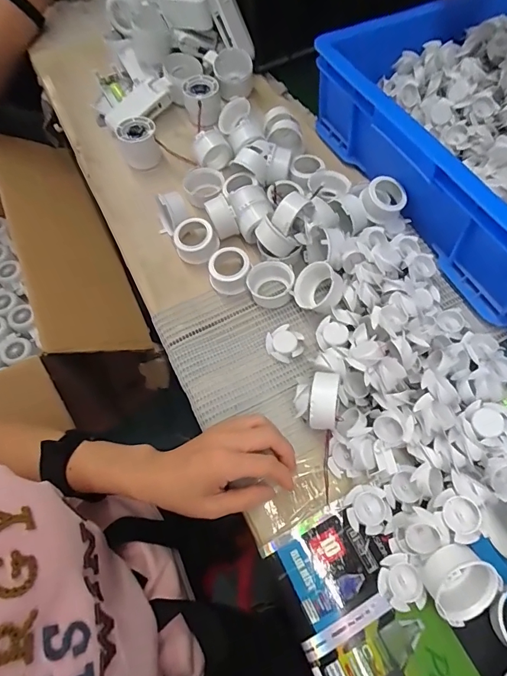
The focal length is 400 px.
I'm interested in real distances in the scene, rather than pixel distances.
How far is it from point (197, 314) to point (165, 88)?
0.379 m

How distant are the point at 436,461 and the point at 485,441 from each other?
0.156 feet

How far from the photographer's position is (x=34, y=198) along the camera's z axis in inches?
32.23

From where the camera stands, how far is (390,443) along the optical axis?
366 mm

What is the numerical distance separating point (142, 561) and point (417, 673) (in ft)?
0.859

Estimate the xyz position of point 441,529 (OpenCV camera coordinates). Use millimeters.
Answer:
(153, 156, 316)

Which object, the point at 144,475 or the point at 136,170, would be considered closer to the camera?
the point at 144,475

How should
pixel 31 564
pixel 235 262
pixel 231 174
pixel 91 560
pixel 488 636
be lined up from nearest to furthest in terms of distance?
pixel 31 564, pixel 91 560, pixel 488 636, pixel 235 262, pixel 231 174

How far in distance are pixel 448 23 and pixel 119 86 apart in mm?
495

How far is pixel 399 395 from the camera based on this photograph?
14.55 inches

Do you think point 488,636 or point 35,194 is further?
point 35,194

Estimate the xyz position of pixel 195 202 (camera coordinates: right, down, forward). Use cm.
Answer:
(-7.6, -17.9, 54.2)

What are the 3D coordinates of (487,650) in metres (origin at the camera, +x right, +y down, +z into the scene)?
(0.187, 0.249, 0.308)

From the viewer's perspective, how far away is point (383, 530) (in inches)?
13.59

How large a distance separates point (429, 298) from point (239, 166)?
11.47 inches

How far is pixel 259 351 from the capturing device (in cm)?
44.4

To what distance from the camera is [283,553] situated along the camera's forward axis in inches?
13.62

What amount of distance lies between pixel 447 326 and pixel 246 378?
0.756ft

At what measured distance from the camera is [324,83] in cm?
54.0

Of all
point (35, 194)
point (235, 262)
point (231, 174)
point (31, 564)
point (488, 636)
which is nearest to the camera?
point (31, 564)

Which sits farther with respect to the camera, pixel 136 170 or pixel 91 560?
pixel 136 170

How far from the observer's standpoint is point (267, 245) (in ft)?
1.538

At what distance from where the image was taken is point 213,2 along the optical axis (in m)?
0.616
